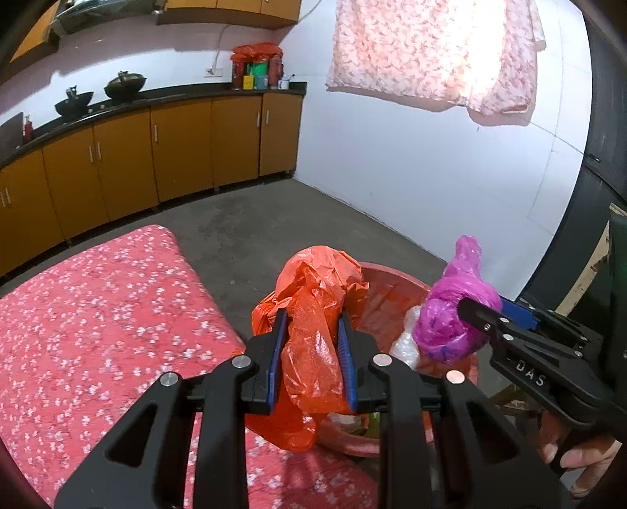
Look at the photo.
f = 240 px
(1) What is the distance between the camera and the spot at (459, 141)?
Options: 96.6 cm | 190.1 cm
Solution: 96.6 cm
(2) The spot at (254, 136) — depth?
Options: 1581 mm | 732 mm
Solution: 1581 mm
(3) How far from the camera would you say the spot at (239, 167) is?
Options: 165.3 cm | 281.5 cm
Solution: 165.3 cm
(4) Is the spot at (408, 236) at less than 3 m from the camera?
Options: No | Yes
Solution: Yes
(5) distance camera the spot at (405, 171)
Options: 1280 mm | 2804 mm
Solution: 1280 mm
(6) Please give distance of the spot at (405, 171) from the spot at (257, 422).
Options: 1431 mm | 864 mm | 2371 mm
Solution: 1431 mm
